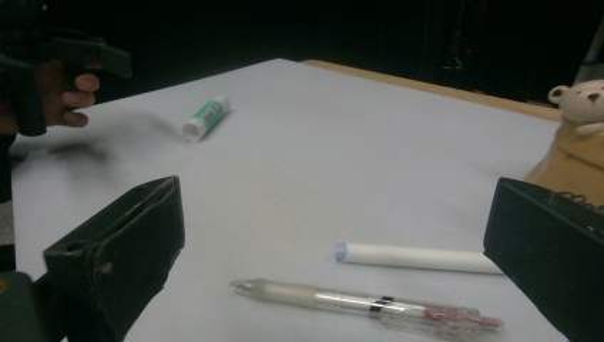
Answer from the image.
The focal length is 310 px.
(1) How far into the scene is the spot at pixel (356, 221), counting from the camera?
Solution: approximately 23.8 centimetres
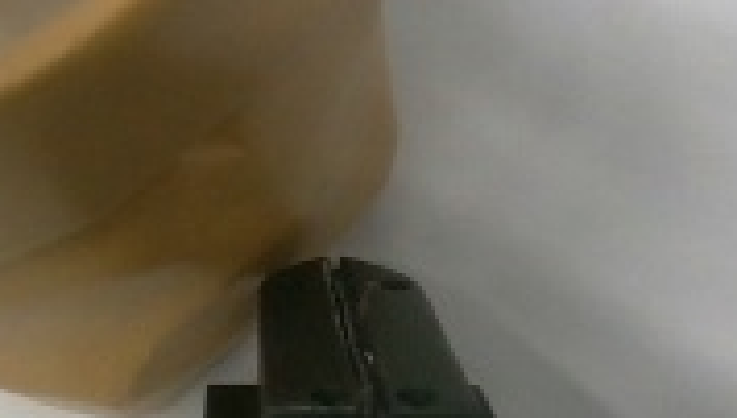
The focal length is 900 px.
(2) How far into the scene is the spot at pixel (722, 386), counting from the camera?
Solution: approximately 11.4 centimetres
